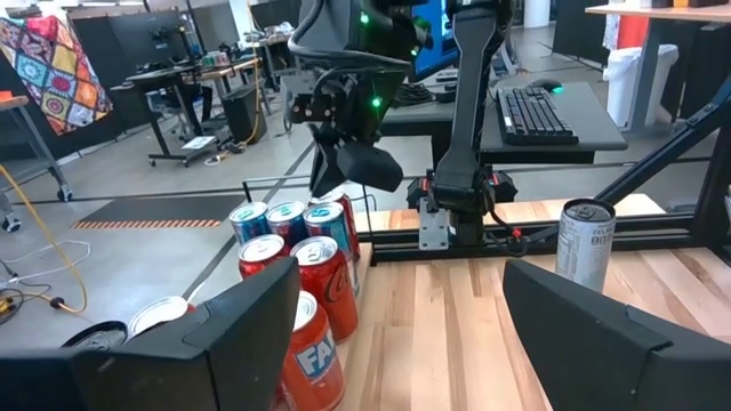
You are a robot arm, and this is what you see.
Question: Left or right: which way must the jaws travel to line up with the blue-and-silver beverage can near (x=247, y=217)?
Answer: Pretty sure it's left.

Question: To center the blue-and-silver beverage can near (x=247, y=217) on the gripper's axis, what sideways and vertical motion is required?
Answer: Move 0.173 meters left and 0.123 meters down.

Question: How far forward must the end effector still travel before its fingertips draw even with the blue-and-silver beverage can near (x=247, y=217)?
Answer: It's 0.361 meters.

